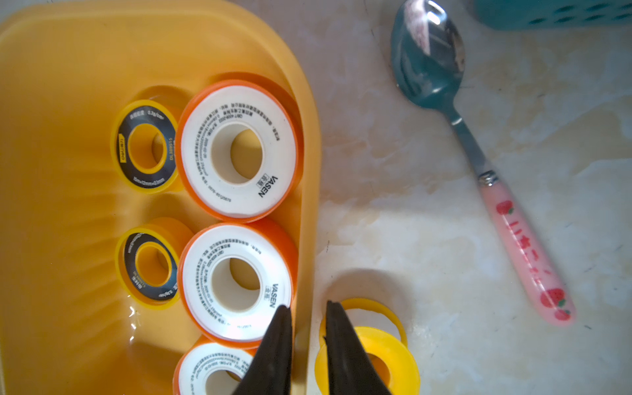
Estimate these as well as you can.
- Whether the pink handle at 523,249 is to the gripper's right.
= yes
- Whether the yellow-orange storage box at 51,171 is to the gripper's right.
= no
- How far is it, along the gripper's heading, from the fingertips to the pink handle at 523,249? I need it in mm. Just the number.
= 31
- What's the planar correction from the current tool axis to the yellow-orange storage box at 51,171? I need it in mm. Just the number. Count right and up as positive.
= [-158, 38]
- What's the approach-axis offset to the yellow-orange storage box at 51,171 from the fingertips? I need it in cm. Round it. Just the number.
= 6
